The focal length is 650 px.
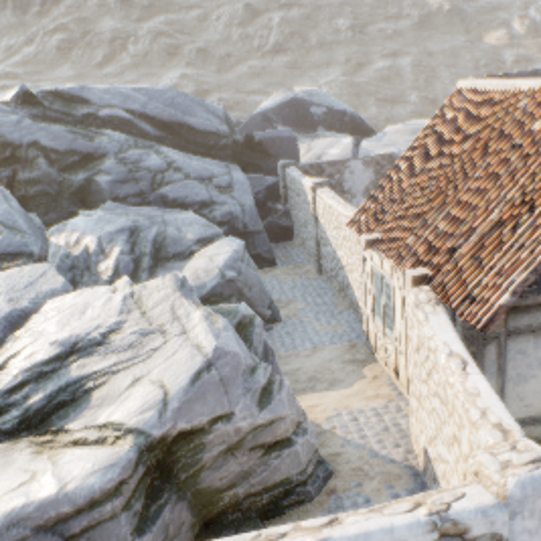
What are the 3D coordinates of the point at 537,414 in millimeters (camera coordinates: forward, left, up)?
(11204, -4642, -2535)

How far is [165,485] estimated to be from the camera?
29.3 ft

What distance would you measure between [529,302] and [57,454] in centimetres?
753

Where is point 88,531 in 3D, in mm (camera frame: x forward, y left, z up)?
(7803, 2306, -3309)

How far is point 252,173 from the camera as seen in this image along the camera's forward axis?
29.7 metres

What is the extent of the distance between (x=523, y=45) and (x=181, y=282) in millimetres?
73668

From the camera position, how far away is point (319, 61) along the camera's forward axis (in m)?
71.6

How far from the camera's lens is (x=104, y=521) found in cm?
787

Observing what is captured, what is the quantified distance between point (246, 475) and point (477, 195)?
21.6 feet

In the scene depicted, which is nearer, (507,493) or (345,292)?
(507,493)

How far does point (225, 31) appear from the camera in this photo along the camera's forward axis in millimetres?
79531

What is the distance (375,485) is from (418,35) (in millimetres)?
74450

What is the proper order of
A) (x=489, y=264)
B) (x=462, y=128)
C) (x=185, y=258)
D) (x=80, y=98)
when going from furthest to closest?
(x=80, y=98), (x=185, y=258), (x=462, y=128), (x=489, y=264)

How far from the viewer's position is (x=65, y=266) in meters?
18.1

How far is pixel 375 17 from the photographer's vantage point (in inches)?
3271

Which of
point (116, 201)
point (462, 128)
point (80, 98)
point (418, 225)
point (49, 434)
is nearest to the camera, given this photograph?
point (49, 434)

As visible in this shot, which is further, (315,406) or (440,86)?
(440,86)

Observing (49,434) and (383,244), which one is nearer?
(49,434)

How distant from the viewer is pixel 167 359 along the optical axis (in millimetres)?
10200

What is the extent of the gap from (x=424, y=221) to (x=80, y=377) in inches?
290

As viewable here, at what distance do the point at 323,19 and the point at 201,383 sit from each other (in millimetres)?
78582

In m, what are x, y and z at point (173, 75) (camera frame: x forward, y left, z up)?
(65.31, 9.54, 18.57)

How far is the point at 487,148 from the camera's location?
13.0 m
